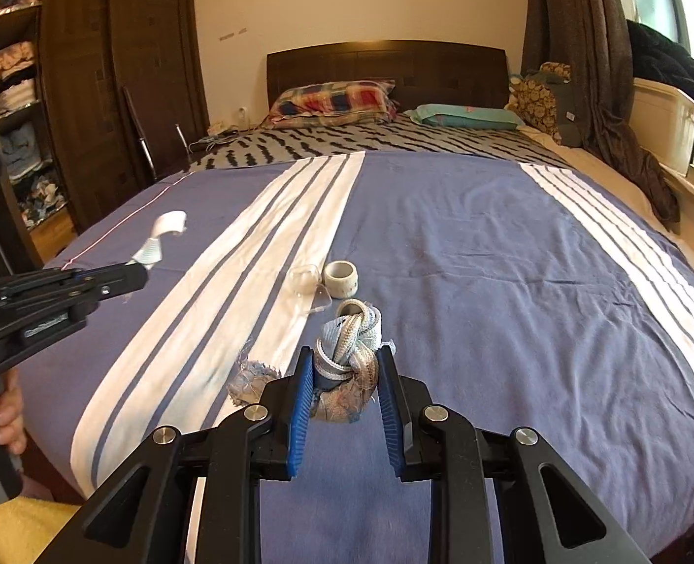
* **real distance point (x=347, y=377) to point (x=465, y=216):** 41.2 cm
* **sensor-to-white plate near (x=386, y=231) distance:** White plate not found
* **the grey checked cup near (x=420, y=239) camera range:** Not visible
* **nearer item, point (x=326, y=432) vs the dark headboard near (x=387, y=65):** Point (x=326, y=432)
